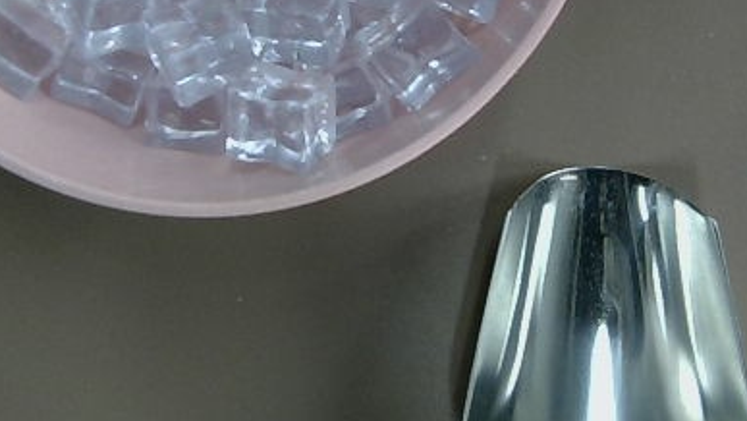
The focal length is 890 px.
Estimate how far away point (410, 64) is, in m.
0.241
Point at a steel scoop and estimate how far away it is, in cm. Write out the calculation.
Pixel: (605, 389)
Edges: (470, 373), (746, 373)
Span in pixels = 746 - 470 = 276 px
Actual span ≈ 9.2 cm
Distance from the camera = focal length × actual span / span in pixels = 890 × 9.2 / 276 = 29.7 cm
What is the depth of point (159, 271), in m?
0.317
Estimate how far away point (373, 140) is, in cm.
22.9
